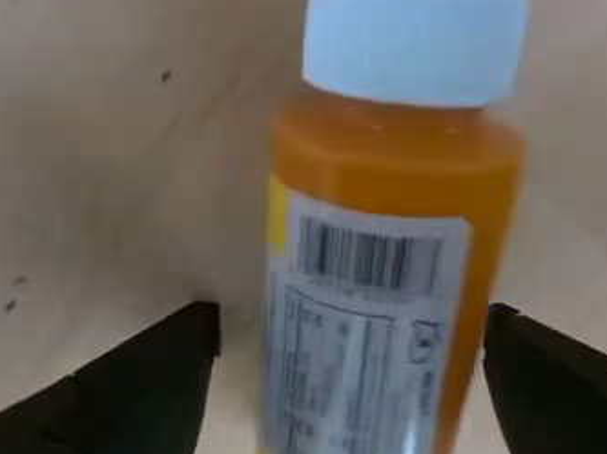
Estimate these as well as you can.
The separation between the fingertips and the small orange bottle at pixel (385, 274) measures 34 millimeters.
